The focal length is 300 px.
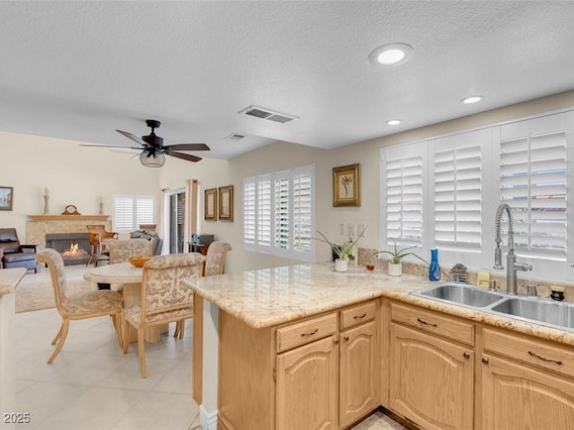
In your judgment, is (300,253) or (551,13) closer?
(551,13)

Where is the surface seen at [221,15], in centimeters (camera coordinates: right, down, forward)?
(-26, -79, 119)

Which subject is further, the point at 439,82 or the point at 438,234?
the point at 438,234

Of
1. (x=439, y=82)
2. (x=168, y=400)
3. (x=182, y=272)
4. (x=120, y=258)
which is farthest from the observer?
(x=120, y=258)

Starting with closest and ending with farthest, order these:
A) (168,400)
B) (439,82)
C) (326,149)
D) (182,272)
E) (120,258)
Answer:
(439,82) < (168,400) < (182,272) < (326,149) < (120,258)

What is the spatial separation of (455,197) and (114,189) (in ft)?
30.4

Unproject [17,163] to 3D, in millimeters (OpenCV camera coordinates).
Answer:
(-6762, -1311, 7749)

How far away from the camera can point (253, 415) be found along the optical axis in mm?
1649

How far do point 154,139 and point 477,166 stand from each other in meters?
2.93

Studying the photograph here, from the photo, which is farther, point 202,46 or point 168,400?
point 168,400

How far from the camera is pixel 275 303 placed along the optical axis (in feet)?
5.46

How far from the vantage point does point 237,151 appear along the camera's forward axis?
4.67 meters

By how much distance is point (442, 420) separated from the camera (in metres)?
1.71

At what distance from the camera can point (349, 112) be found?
2.24 meters

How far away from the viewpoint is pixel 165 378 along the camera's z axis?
2579 millimetres

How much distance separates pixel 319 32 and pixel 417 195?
1.74 metres

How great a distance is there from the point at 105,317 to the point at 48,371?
1.52 m

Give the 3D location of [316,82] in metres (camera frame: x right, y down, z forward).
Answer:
(0.18, -0.78, 1.75)

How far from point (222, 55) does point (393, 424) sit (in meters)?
2.49

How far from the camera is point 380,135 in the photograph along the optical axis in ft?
9.28

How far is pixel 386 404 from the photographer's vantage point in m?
2.01

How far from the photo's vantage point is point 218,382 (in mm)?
1973

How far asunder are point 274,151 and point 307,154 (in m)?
0.72
